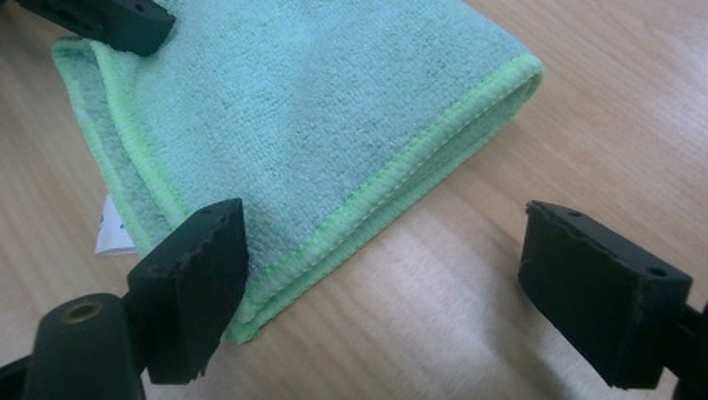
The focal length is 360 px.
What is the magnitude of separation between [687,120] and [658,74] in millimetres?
22

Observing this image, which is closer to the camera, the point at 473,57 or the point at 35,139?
the point at 473,57

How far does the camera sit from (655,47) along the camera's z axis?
13.9 cm

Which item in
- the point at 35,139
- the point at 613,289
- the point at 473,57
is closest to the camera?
the point at 613,289

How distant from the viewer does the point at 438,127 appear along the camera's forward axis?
0.100 metres

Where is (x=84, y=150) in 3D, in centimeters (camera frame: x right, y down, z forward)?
(-9.5, -1.7, 12.7)

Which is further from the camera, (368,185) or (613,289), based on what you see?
(368,185)

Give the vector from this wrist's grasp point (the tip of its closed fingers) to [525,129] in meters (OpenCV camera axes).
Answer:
(0.050, -0.031, 0.013)

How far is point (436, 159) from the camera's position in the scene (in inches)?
4.06

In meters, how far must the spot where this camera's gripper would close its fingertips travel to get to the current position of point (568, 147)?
0.068

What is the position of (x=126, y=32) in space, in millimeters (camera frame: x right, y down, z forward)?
(-77, -57, 123)

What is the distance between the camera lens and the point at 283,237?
94mm

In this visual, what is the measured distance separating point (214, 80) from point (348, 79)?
0.165 ft

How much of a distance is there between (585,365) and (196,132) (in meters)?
0.132

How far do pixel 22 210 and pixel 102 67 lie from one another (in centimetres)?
5.5

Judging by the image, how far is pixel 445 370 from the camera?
0.094 meters

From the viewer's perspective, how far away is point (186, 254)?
6.5cm

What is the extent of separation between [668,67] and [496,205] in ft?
0.302

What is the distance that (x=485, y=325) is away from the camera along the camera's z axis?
0.098 metres

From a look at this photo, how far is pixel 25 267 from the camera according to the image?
110 millimetres

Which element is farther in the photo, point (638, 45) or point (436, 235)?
point (638, 45)

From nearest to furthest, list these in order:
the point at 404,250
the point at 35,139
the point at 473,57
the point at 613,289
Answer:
the point at 613,289 < the point at 473,57 < the point at 404,250 < the point at 35,139

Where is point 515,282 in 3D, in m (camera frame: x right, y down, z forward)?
(0.046, 0.024, 0.103)

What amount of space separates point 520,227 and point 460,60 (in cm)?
5.3

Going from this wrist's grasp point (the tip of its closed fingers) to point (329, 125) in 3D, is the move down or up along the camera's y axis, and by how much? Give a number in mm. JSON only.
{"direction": "up", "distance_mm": 28}

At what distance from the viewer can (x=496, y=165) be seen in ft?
0.391

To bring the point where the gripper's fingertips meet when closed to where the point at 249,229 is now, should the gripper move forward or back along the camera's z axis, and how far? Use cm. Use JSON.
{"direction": "back", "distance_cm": 2.0}
